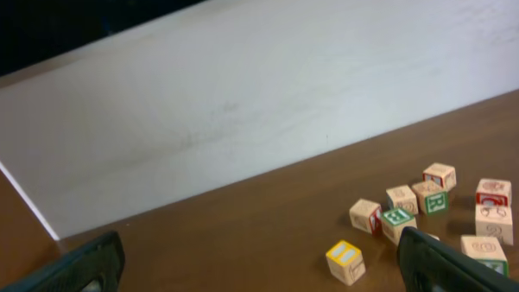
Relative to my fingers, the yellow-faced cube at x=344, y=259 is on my right.
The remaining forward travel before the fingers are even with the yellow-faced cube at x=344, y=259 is 15.4cm.
